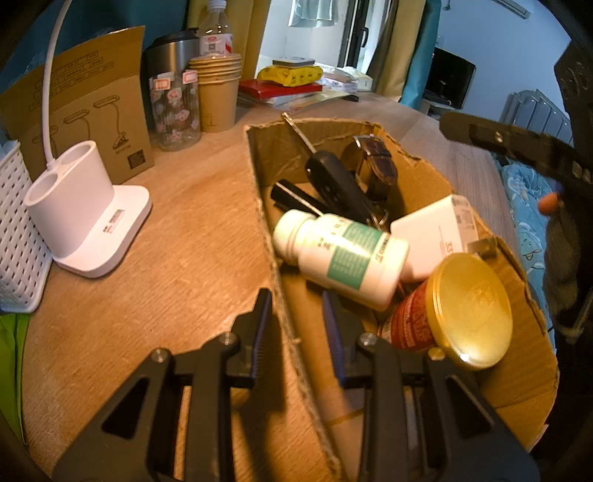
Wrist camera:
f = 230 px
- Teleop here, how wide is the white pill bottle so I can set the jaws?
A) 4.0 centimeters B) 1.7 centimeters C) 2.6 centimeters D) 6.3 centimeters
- A) 4.0 centimeters
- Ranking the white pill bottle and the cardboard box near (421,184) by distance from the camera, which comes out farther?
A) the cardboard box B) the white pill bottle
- A) the cardboard box
